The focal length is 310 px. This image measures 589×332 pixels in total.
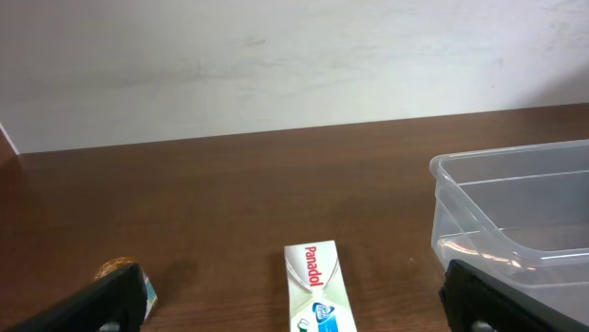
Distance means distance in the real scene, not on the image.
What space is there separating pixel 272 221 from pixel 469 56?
0.485m

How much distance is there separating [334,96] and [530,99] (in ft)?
1.317

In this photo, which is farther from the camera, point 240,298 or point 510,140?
point 510,140

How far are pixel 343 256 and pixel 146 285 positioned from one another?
7.50 inches

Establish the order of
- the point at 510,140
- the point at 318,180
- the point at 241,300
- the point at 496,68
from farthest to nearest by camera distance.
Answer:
the point at 496,68, the point at 510,140, the point at 318,180, the point at 241,300

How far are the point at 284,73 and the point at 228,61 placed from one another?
102 millimetres

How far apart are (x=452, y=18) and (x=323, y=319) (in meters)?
0.547

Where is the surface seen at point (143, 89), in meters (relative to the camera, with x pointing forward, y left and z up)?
(0.566, 0.276, 0.139)

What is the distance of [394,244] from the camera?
0.329m

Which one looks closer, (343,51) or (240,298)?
(240,298)

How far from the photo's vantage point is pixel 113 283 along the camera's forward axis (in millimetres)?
80

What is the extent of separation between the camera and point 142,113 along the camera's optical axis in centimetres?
58.7

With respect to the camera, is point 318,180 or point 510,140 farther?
point 510,140

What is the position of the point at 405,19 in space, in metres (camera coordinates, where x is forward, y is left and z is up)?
(0.534, -0.193, 0.255)

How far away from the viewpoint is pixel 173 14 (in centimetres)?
51.1

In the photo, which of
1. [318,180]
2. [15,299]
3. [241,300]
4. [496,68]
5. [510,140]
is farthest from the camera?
[496,68]

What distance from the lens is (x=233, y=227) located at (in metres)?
0.371

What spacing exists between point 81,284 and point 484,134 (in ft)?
2.040

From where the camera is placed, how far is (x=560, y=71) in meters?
0.592

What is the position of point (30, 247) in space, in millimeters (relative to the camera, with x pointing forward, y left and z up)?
(367, 315, -98)

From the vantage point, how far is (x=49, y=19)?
1.655 ft

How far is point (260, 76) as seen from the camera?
1.858 feet

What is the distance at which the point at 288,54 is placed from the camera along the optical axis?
55.1 centimetres
